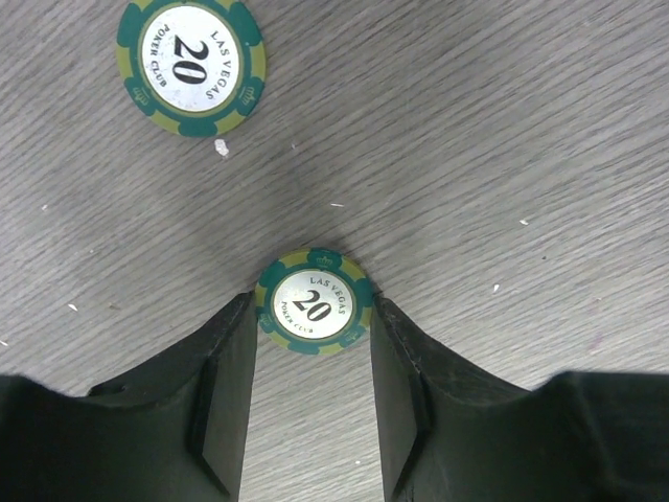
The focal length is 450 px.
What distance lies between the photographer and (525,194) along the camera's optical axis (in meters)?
0.136

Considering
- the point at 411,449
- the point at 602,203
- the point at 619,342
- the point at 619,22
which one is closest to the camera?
the point at 411,449

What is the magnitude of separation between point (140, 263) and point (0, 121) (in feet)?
0.187

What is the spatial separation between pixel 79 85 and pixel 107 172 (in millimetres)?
25

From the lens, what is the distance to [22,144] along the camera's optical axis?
0.130 m

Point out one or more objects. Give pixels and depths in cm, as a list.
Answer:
- green-rimmed round poker chip [315, 301]: 14.6 cm

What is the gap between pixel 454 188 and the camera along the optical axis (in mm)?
135

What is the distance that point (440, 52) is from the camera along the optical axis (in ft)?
0.392

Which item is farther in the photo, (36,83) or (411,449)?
(36,83)

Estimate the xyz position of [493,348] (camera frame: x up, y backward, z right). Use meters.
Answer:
(-0.034, -0.159, 0.056)

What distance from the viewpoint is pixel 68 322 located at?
0.515 feet

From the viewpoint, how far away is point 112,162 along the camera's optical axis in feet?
0.434

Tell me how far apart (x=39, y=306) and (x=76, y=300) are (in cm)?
1.5

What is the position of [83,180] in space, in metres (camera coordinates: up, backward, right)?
(0.022, -0.135, -0.077)

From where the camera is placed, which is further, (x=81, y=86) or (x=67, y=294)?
(x=67, y=294)

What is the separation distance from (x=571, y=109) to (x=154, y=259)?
0.132 m

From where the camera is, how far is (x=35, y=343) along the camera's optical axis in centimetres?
16.1

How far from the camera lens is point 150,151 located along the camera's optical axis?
131 mm
